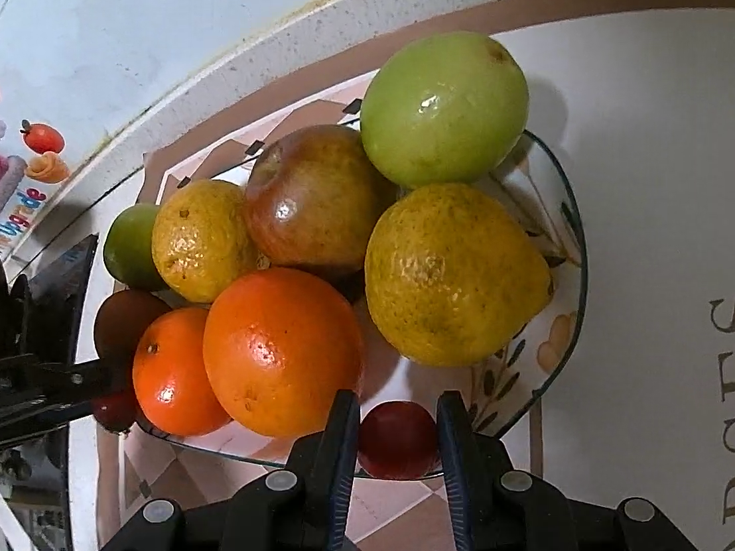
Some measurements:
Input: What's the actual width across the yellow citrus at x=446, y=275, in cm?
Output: around 5.2 centimetres
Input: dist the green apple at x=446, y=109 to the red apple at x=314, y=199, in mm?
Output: around 56 millimetres
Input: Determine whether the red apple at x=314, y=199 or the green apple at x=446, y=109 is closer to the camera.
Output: the green apple
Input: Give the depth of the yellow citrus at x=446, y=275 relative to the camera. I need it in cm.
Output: around 10.8 centimetres
